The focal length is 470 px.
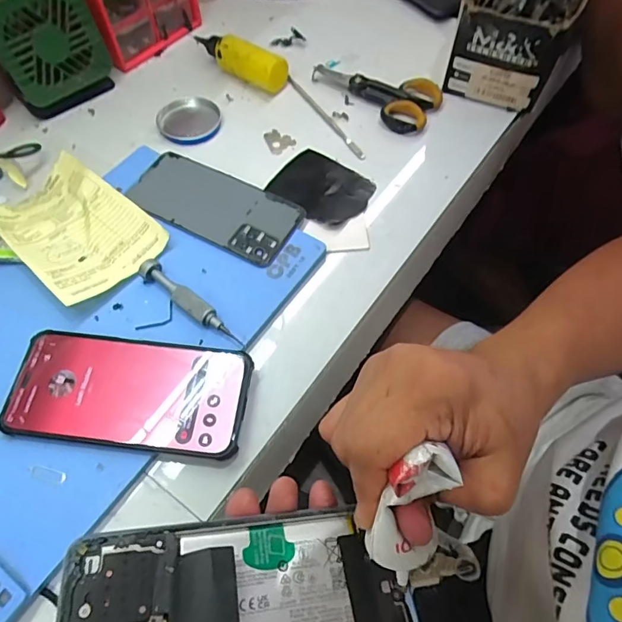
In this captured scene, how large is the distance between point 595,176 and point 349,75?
1.758 ft

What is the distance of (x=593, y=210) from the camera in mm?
844

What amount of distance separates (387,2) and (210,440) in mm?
607

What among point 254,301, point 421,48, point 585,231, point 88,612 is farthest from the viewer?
point 585,231

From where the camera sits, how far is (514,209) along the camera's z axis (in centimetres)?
85.9

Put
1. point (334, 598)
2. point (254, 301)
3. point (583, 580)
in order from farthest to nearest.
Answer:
point (254, 301) → point (583, 580) → point (334, 598)

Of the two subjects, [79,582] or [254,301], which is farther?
[254,301]

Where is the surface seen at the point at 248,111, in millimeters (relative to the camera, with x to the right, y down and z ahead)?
(-69, -218, 521)

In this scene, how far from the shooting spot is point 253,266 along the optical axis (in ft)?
1.306

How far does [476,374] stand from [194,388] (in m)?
0.198

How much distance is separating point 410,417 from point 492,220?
751 mm

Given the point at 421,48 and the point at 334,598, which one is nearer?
the point at 334,598

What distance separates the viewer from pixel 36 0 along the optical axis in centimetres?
44.1

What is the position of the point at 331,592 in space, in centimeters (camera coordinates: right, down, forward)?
(1.0, 13.8, 23.3)

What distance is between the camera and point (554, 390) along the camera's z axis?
261 mm

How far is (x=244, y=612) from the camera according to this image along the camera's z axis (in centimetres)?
21.9

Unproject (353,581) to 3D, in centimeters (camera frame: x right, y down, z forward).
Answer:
(2.1, 13.6, 23.8)

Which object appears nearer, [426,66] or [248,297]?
[248,297]

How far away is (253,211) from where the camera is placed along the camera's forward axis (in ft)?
1.397

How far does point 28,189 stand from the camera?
0.458 metres

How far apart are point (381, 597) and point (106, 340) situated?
0.831 ft

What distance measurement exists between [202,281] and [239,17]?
1.400ft

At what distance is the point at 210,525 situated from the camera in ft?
0.794
